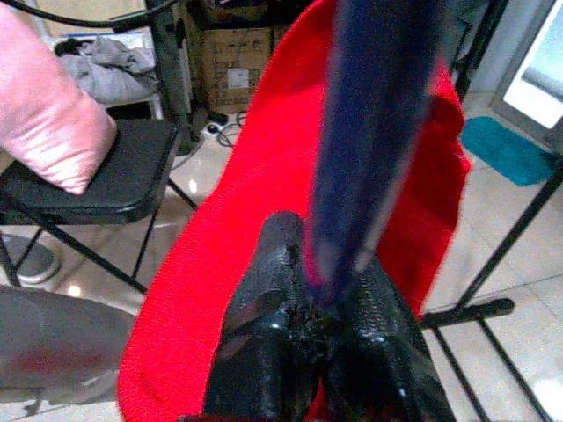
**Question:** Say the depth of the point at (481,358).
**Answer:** 872 millimetres.

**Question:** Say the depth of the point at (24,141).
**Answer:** 715 millimetres.

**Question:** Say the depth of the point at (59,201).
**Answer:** 777 millimetres.

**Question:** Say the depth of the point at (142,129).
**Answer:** 962 millimetres.

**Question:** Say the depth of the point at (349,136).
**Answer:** 60 millimetres.

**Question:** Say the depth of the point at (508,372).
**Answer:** 854 millimetres.

